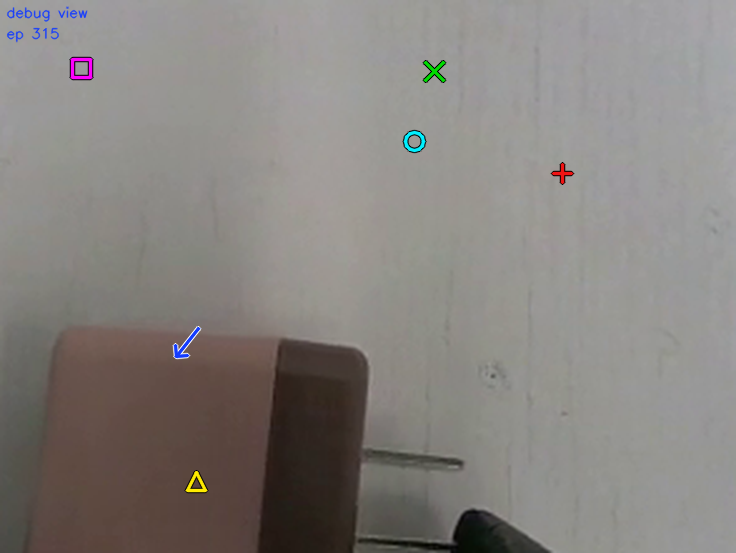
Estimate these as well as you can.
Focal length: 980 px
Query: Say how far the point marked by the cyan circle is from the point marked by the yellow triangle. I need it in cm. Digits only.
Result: 7.4
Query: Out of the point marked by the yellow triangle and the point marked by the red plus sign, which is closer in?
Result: point marked by the yellow triangle
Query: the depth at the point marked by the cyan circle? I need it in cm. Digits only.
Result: 17.3
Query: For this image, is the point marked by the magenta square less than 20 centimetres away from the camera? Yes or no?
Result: Yes.
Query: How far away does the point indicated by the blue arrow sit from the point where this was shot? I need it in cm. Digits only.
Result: 13.2
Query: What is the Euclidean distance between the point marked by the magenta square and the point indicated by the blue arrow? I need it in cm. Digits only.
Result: 6.4
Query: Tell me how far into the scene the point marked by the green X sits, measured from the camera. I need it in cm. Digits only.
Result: 17.7
